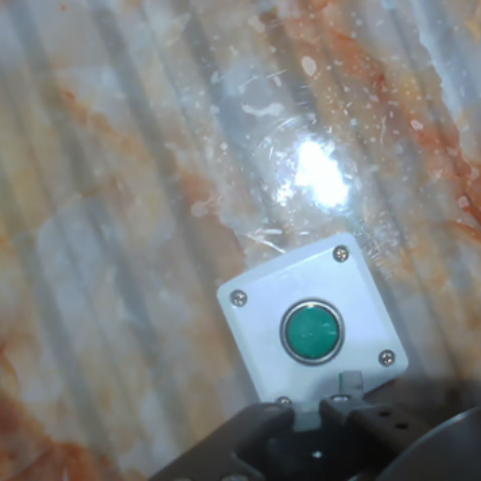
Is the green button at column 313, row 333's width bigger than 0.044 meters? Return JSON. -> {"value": false}
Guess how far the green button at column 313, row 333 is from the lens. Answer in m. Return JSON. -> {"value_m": 0.271}
